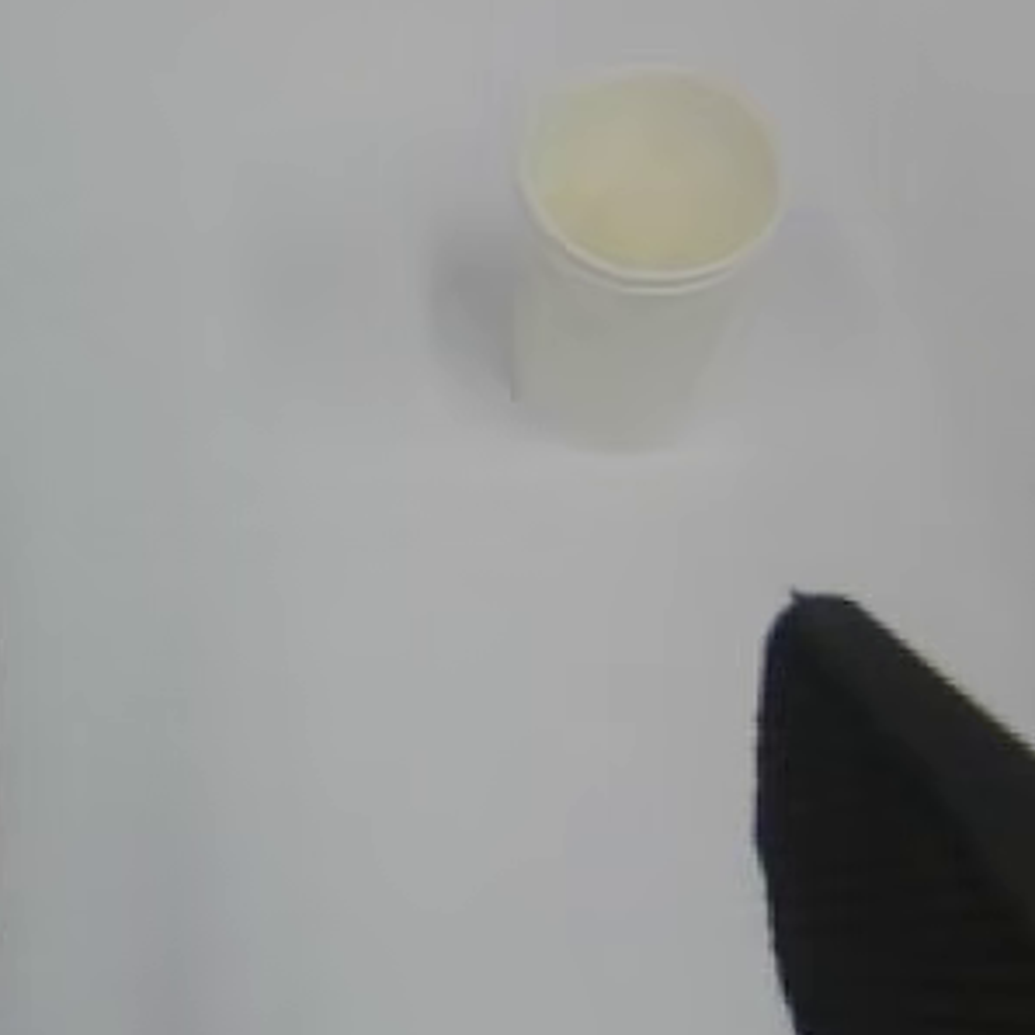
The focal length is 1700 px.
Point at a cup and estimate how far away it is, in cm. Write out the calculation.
Position in the image: (647, 161)
Edges: (644, 447), (653, 72)
Apparent size = sqrt((653 - 644)^2 + (447 - 72)^2) = 375 px
True size: about 10.2 cm
Distance from the camera = focal length * true size / apparent size = 1700 * 10.2 / 375 = 46.2 cm
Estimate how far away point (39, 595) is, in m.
0.441
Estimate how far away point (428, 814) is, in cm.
40.5
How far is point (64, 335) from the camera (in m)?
0.499
